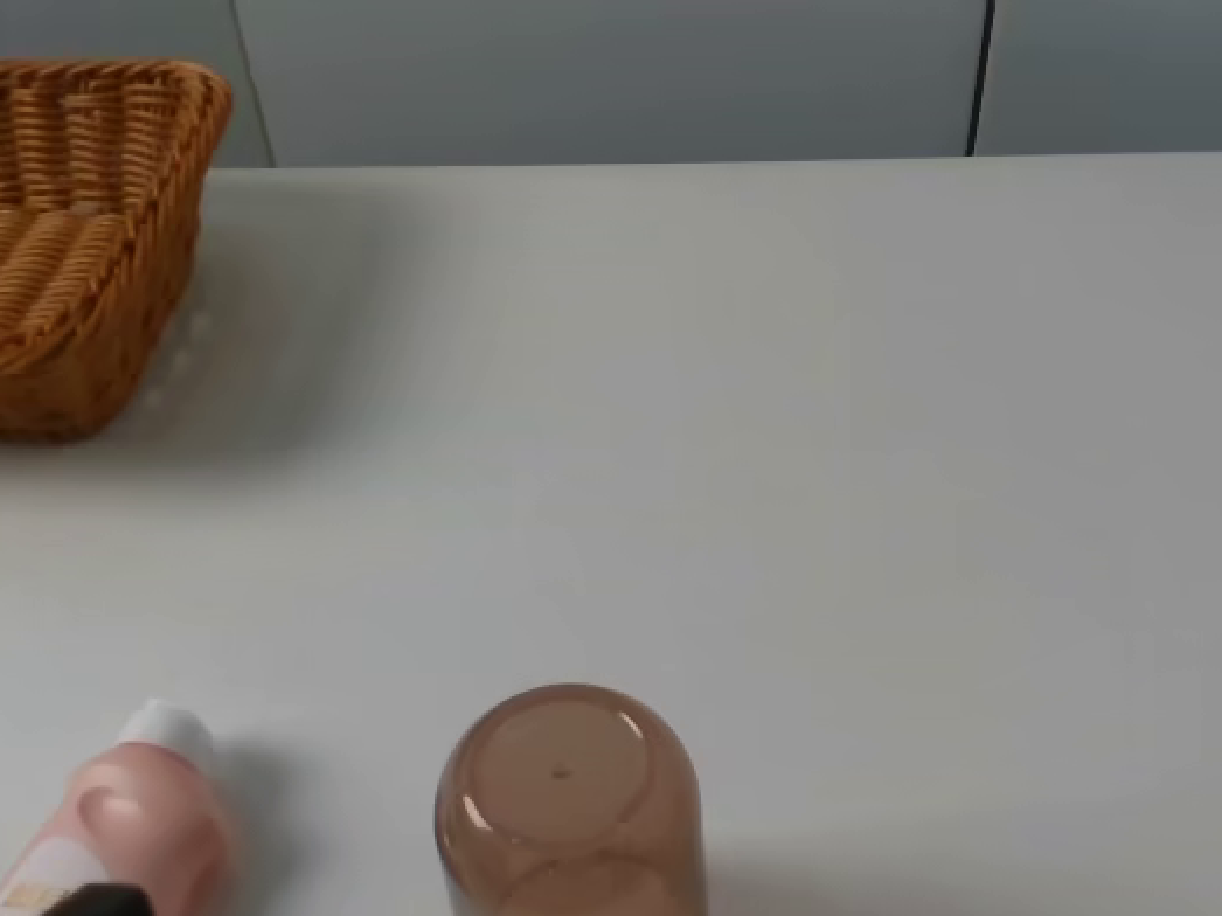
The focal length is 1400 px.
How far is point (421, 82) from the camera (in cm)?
77.7
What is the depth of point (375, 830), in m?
0.421
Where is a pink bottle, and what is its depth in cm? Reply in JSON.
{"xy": [103, 854], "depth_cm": 37.6}
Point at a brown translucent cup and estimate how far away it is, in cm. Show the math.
Location: (573, 877)
Edge pixels: (450, 894), (703, 872)
Span in pixels = sqrt((703 - 450)^2 + (894 - 872)^2) = 254 px
True span: about 6.0 cm
Depth = focal length * true span / span in pixels = 1400 * 6.0 / 254 = 33.1 cm
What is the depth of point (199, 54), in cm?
78.1
